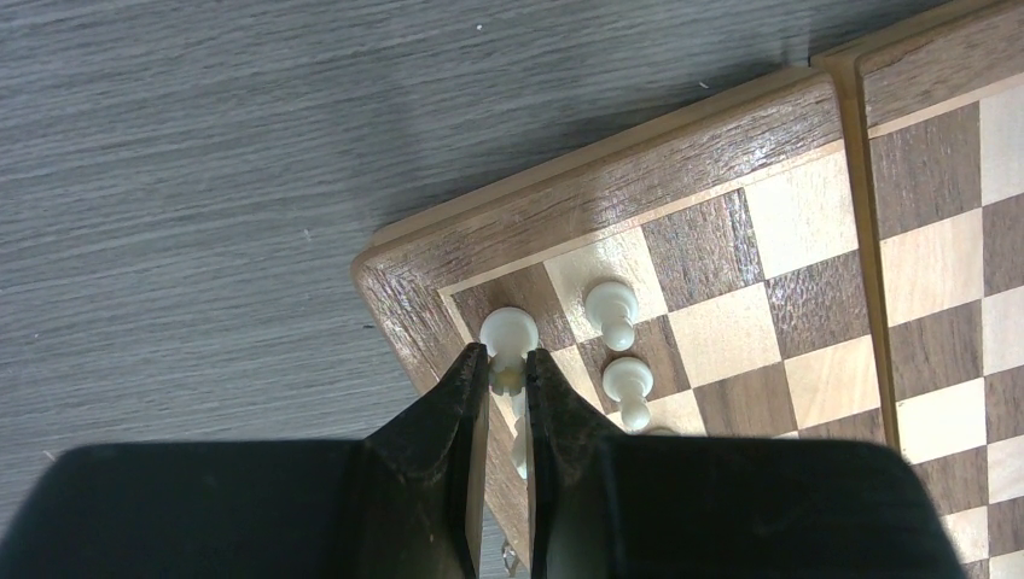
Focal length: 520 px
**Question:** What is the depth value of the white pawn seen at [609, 304]? [centimetres] Digits only.
**Answer:** 15.3

**Question:** What would you say the width of the white pawn seen at [609, 304] is? [centimetres] Digits only.
**Answer:** 1.5

**Question:** If I'm looking through this camera, how far away is the board seen at [929, 75]? [centimetres] Digits only.
**Answer:** 13.2

**Question:** Straight-line distance, the board seen at [929, 75] to the white pawn seen at [609, 304]? [centimetres] Digits only.
**Answer:** 10.0

